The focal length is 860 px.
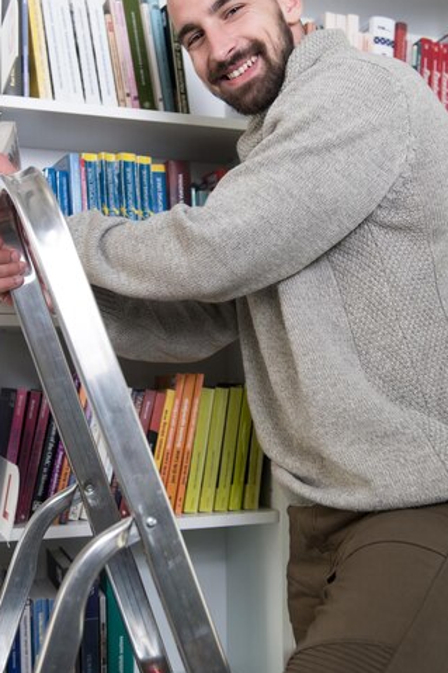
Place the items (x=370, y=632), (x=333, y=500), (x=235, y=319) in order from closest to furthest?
(x=370, y=632)
(x=333, y=500)
(x=235, y=319)

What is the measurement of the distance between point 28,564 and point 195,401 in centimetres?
54

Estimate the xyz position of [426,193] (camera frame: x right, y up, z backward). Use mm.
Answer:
(253, 179, -1069)

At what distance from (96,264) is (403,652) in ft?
1.89

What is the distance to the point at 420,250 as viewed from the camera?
42.2 inches

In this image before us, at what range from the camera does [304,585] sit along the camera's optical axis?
1234 millimetres

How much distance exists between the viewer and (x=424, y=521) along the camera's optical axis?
1007 mm

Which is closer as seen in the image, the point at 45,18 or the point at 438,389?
the point at 438,389

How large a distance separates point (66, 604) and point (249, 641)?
3.49 feet

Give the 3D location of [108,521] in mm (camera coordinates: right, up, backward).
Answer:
(-139, -223, -1052)

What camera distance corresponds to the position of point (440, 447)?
1.02m

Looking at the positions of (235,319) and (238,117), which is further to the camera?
(238,117)

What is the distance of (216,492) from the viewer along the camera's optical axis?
1.58 metres

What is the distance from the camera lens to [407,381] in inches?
41.5

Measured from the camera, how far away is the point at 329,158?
1.02 meters

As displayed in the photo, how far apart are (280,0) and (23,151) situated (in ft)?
2.12

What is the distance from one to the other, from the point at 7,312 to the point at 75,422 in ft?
1.55

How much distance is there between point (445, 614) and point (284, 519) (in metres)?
0.62

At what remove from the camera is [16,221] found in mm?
1009

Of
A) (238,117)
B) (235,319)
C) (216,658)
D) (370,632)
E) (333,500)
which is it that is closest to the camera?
(216,658)

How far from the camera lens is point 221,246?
3.32 ft

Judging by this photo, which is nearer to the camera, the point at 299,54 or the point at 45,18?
the point at 299,54

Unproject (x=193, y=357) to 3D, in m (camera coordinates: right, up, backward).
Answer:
(-0.05, -0.03, -1.40)
